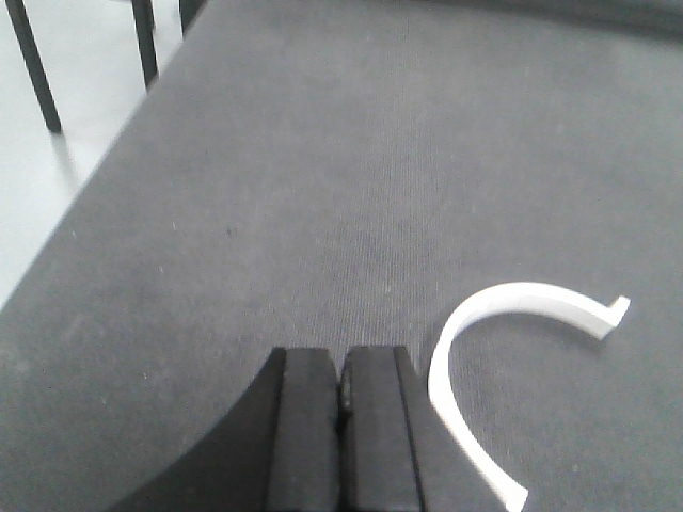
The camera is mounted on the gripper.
Where along the depth axis is pixel (380, 357), counting from the camera? (in cm) Just the number.
Answer: 10.3
Could you estimate how far pixel (256, 176) is from the camera? (in cm) Just the number.
Answer: 48.1
Between pixel (37, 257) and pixel (472, 483), what's the distance? (in cm) Just the number.
Answer: 40.1
Distance from camera to pixel (327, 128): does it exceed 30 cm?
Answer: yes
depth from camera for pixel (37, 257)
(in cm) Just the number.
Answer: 39.6
Can you tell how far pixel (42, 367) is from the camera? (in cm) Just the number.
Answer: 33.3
How far back from the lens is pixel (472, 483)? (in cm) Just the number.
Answer: 7.2
how far away is pixel (662, 163) from the camera in this shot
(in cm) Just the number.
Answer: 56.2
